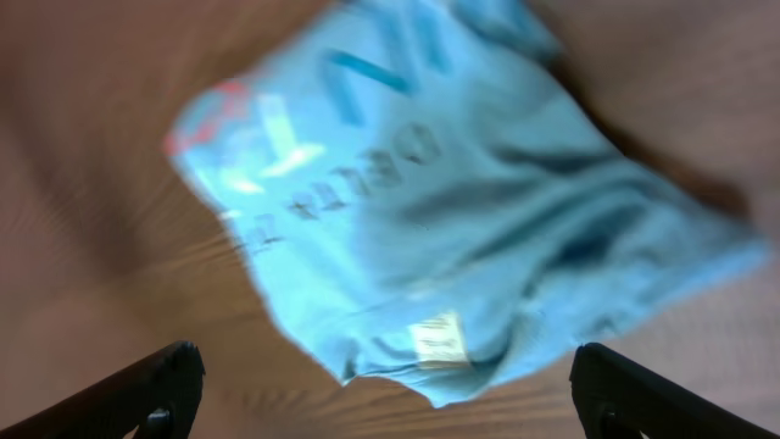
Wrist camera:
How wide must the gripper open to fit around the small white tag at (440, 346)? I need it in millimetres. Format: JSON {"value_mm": 26}
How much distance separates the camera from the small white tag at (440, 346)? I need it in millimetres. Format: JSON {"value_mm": 210}
